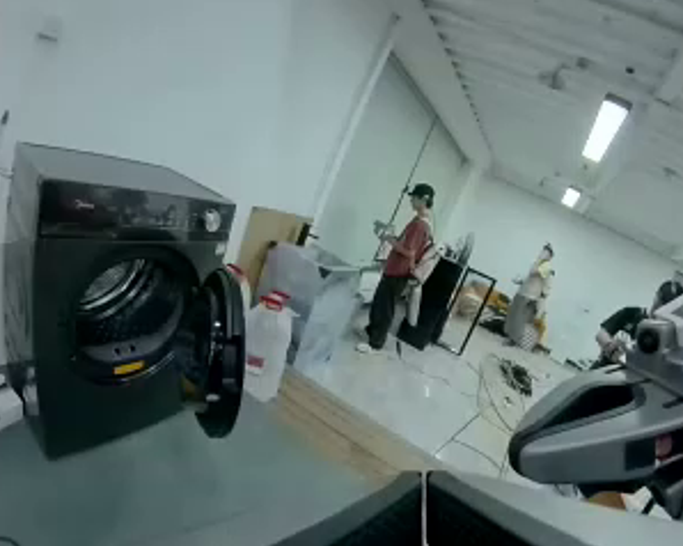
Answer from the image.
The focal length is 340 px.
How far do you reckon the machine at pixel x=104, y=322 is from the spot at x=528, y=49 (m)?
3.1 m
Is the machine at pixel x=104, y=322 further away from the camera than the spot at x=656, y=404? Answer yes or no.
yes
Find the depth of the spot at x=122, y=290. Measure in m.
1.2 m
Which of these two is further from the camera: the spot at x=299, y=310, the spot at x=436, y=154?
the spot at x=436, y=154
Can you tell how far the spot at x=562, y=258 is from the camera (m)?
4.7 m
Checking: how far is the spot at x=461, y=432 from my camera right now (m)?
2.4 m
distance from camera to the spot at x=528, y=49 (m)?
2.2 m
